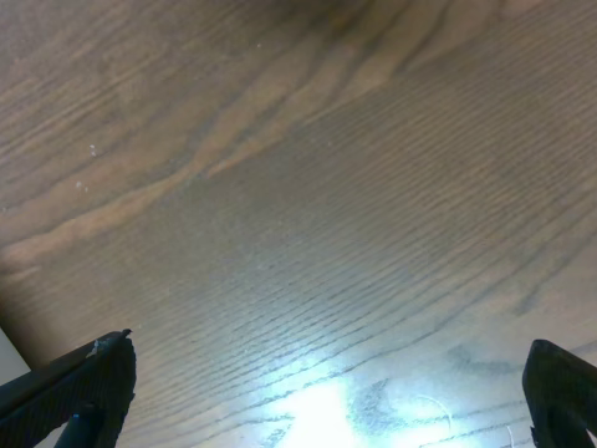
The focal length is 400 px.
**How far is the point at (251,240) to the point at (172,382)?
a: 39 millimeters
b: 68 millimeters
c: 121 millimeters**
c

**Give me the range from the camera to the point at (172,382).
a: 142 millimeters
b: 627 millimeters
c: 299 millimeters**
c

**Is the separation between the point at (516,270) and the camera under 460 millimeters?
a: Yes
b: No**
a

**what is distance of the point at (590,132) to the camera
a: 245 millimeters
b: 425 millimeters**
a

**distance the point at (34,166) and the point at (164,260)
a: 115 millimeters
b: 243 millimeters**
a

